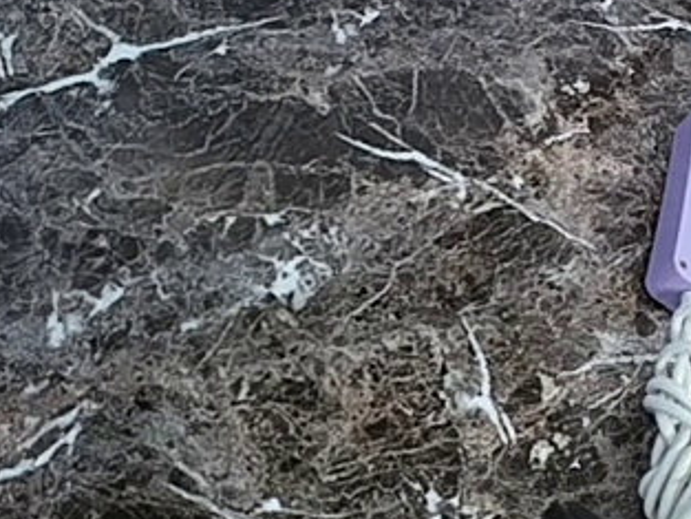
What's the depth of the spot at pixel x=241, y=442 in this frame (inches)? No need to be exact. Around 13 inches.
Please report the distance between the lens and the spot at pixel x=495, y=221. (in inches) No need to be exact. Around 17 inches.
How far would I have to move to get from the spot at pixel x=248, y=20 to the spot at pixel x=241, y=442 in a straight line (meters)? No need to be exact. Around 0.25 meters.
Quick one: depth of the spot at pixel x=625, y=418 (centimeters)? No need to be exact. Around 41 centimeters.
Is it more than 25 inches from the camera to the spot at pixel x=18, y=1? No.
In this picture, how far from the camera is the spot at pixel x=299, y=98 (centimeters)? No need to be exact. Around 43 centimeters.
